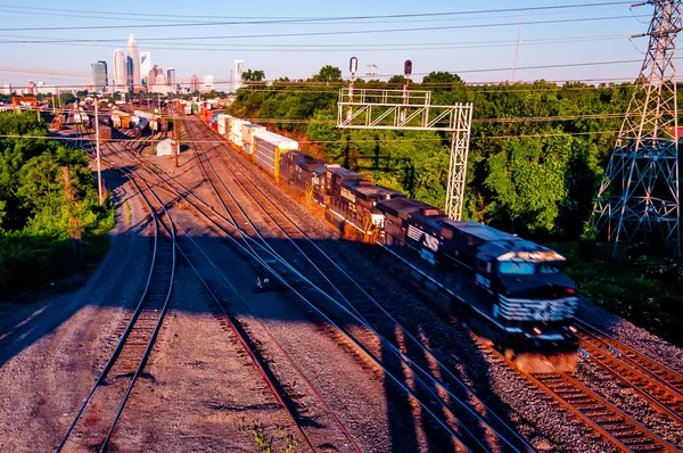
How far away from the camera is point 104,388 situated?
11.5m

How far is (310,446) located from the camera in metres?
9.48

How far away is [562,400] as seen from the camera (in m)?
11.6

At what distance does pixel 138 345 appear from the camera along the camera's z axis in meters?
13.9

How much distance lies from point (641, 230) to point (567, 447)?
79.1 ft

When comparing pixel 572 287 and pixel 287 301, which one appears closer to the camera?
pixel 572 287

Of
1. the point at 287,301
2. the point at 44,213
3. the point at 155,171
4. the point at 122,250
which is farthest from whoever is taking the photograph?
the point at 155,171

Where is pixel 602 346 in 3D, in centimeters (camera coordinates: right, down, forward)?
(764, 351, 1466)

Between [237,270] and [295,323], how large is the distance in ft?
20.0

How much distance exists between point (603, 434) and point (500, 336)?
12.0 feet

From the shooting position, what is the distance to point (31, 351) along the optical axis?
13172 millimetres

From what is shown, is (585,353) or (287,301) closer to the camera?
(585,353)

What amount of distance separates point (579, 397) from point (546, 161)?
87.1 feet

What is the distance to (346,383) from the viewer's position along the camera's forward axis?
12.1 m

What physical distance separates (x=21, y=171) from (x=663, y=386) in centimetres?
3336

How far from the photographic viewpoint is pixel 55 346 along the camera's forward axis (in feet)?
44.3

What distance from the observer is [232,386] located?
11.8 m

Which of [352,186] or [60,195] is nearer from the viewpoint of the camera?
[352,186]

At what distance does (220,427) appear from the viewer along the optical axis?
10211 millimetres

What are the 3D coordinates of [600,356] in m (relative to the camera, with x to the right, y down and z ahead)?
(7.23, 3.64, 14.02)

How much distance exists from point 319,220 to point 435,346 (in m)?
16.6

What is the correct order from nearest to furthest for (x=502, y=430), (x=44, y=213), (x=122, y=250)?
(x=502, y=430) → (x=122, y=250) → (x=44, y=213)

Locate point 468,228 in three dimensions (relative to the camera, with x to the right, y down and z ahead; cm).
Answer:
(411, 6, 1625)
